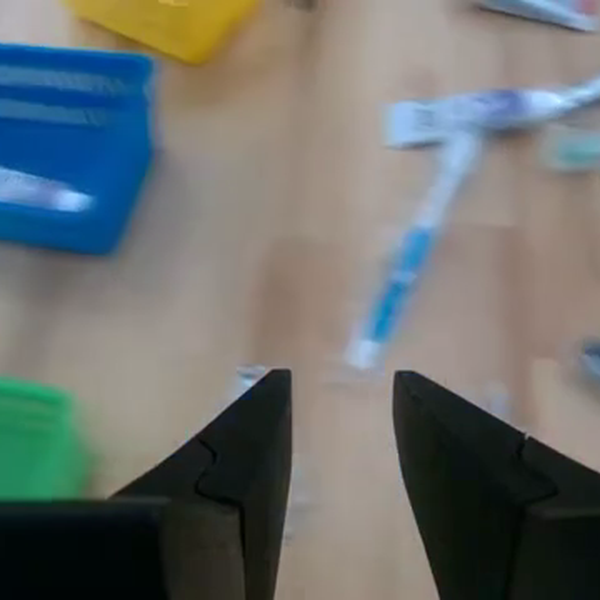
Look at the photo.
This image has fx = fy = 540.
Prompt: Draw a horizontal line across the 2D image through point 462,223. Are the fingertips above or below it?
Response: Below

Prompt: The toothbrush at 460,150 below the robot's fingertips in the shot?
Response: No

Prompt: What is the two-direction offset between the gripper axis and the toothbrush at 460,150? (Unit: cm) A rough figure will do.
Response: Right 8 centimeters and up 3 centimeters

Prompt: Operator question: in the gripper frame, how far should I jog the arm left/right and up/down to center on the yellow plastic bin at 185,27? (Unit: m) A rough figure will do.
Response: Left 0.08 meters and up 0.11 meters

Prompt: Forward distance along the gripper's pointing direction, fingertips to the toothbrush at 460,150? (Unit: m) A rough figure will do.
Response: About 0.23 meters

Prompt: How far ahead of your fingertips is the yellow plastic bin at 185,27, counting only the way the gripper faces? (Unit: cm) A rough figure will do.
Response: About 29 centimeters

